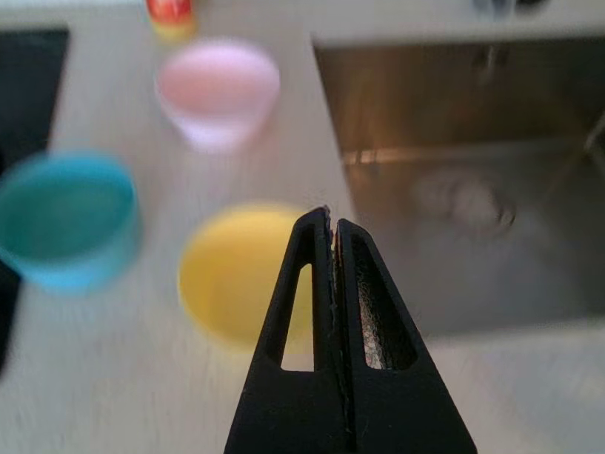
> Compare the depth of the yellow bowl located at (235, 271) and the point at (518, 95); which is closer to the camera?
the yellow bowl located at (235, 271)
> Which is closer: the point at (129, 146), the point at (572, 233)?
the point at (129, 146)
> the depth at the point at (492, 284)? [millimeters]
around 650 mm
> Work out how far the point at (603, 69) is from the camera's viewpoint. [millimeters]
around 718 mm
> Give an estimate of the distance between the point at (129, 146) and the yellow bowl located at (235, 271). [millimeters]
around 181 mm
